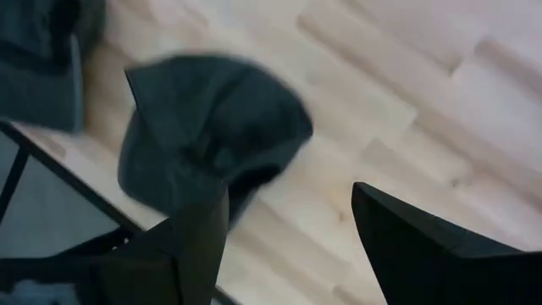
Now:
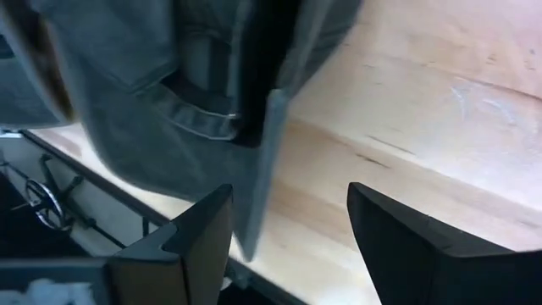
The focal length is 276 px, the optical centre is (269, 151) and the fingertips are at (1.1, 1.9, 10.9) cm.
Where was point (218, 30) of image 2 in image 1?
[218, 134]
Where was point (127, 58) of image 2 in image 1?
[171, 137]
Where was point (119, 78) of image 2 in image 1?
[160, 144]
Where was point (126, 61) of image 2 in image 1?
[169, 138]
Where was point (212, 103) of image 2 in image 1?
[206, 167]
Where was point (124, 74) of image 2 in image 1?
[165, 142]
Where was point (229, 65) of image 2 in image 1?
[218, 152]
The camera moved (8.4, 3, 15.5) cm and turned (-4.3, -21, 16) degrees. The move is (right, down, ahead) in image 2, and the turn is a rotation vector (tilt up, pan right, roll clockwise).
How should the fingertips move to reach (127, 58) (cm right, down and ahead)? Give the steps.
In image 1: (171, 137)
Lens distortion: small
Corrected for the turn = (171, 137) rotated by (4.3, 21, -16) degrees = (272, 130)
Disparity in x = 272 − 127 = 145 px
Pixels from centre = 272 − 269 = 3 px
Depth = (focal length × move right − pixels from centre × move ahead) ÷ disparity = (276 × 8.4 − 3 × 15.5) ÷ 145 = (2318.4 − 46.5) ÷ 145 = 2271.9 ÷ 145 = 15.7 cm
Right of the camera ≈ -8.2 cm
Down from the camera ≈ -5.4 cm
Offset = (right, down, depth) − fingertips = (-8.2, -5.4, 15.7) − (1.1, 1.9, 10.9) = (-9.3, -7.3, 4.8) cm
Between the fingers? no
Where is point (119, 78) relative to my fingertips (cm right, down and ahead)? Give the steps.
In image 1: (160, 144)
Lens distortion: small
Corrected for the turn = (160, 144) rotated by (4.3, 21, -16) degrees = (264, 139)
Disparity in x = 264 − 119 = 145 px
Pixels from centre = 264 − 269 = -5 px
Depth = (focal length × move right − pixels from centre × move ahead) ÷ disparity = (276 × 8.4 − (-5) × 15.5) ÷ 145 = (2318.4 − (-77.5)) ÷ 145 = 2395.9 ÷ 145 = 16.5 cm
Right of the camera = (x − centre x) × depth ÷ focal length = (119 − 269) × 16.5 ÷ 276 = -9.0 cm
Down from the camera = (y − centre y) × depth ÷ focal length = (78 − 151) × 16.5 ÷ 276 = -4.4 cm
Offset = (right, down, depth) − fingertips = (-9.0, -4.4, 16.5) − (1.1, 1.9, 10.9) = (-10.1, -6.3, 5.6) cm
Between the fingers? no
